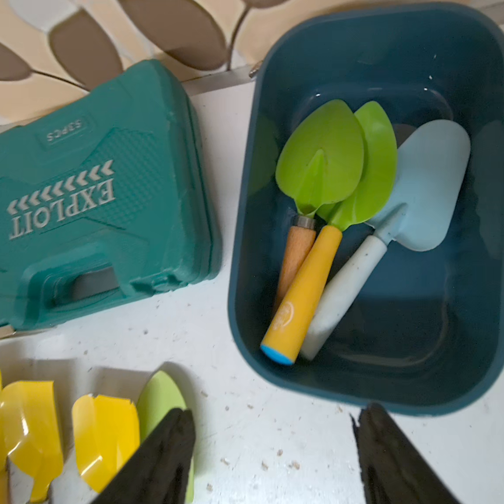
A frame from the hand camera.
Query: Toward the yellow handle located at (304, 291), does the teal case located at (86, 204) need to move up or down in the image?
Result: down
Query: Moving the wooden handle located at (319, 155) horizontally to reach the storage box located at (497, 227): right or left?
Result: right
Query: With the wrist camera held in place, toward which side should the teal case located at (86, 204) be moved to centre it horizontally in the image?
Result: right
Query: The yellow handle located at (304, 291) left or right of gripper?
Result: right
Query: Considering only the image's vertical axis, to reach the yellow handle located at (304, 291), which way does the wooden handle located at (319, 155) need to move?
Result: down
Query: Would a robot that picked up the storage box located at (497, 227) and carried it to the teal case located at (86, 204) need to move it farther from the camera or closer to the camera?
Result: farther
